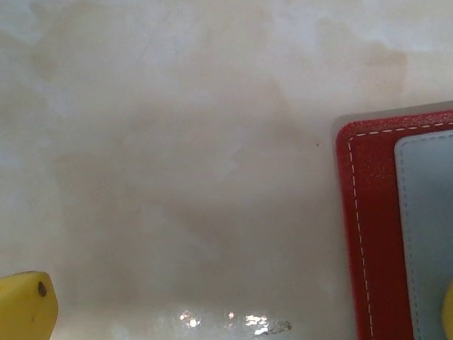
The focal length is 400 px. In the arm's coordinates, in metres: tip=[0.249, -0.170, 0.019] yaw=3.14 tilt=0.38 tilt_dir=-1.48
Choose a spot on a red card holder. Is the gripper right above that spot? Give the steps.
Red card holder: at (367, 142)
Where the gripper would land: (250, 279)
Error right in the picture ≈ 0.029 m
Error up in the picture ≈ 0.037 m
Picture right, in the arm's axes = (cos(yaw), sin(yaw)) = (cos(3.14), sin(3.14)) = (-1.000, 0.002)
Picture up, in the arm's axes = (-sin(yaw), cos(yaw)) = (-0.002, -1.000)
Move = error right · picture right + error up · picture up = 0.029 · (-1.000, 0.002) + 0.037 · (-0.002, -1.000) = (-0.029, -0.037) m
Target = tip + move = (0.249, -0.170) + (-0.029, -0.037) = (0.220, -0.207) m
Distance to move = √((-0.029)² + (-0.037)²) = 0.047 m
Lined up (within 0.02 m)? 0.047 ≥ 0.02, so no
